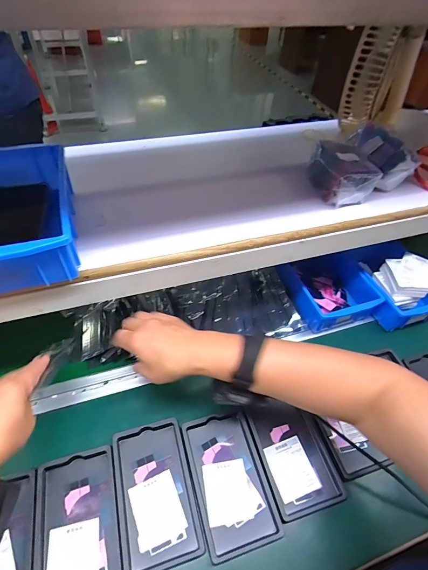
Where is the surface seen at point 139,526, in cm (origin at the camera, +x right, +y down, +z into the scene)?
(-9.1, 29.4, 39.2)

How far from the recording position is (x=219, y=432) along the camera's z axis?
18.65 inches

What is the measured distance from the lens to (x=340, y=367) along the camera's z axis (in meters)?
0.35

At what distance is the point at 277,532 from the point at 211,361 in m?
0.23

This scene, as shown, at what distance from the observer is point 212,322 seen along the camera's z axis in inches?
22.48

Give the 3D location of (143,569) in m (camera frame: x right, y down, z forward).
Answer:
(-0.080, 0.322, 0.364)

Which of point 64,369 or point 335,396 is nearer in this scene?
point 335,396

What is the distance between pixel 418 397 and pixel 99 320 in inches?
18.64

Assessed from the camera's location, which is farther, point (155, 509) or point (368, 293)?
point (368, 293)

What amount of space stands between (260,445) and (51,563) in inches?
11.69

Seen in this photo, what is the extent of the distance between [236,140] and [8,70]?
0.93m

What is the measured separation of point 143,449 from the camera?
44.6 centimetres

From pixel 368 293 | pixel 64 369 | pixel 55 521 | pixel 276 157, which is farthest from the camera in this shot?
pixel 276 157

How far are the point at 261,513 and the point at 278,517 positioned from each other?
0.073ft

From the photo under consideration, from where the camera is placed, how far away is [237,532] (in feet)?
1.29

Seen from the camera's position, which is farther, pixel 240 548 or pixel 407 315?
pixel 407 315

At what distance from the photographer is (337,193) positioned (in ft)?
1.45

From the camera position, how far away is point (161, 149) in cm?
58.6

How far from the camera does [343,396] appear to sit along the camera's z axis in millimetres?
348

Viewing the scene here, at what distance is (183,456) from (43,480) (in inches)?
7.02

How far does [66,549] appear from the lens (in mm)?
415

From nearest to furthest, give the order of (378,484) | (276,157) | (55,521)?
(55,521) → (378,484) → (276,157)

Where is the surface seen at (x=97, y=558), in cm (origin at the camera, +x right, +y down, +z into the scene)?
(-14.2, 33.5, 39.3)
